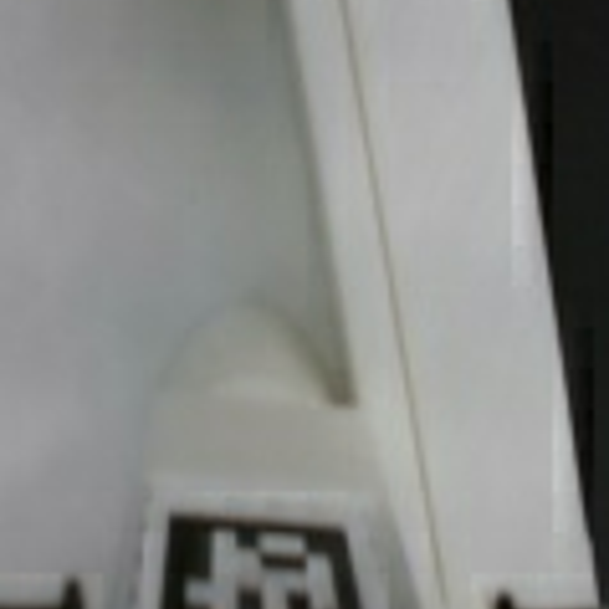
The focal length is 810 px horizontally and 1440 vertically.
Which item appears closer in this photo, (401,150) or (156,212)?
(401,150)

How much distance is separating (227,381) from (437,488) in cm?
3.3

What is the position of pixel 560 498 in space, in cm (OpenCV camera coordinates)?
(3.5, 1.5, 11.7)

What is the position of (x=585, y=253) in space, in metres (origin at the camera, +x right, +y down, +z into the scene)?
(0.047, -0.005, 0.142)

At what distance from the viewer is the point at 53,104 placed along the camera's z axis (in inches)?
5.07

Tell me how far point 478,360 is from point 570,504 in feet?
0.059

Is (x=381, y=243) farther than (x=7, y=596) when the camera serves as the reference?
No

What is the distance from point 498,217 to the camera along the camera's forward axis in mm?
111

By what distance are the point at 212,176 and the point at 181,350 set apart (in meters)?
0.018

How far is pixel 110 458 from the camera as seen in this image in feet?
0.452

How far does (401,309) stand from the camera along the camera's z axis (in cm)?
11.2

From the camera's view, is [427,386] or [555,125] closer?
[427,386]

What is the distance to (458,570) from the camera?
118mm

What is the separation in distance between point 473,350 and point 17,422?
0.076m

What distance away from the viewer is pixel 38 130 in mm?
129

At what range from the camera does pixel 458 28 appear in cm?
10.7

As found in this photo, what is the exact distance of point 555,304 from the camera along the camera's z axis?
0.142 m

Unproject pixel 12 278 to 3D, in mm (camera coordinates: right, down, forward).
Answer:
(-49, -2, 132)

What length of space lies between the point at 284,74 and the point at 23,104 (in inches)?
1.69

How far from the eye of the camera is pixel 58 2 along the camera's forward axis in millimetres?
127

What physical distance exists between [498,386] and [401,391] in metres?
0.013
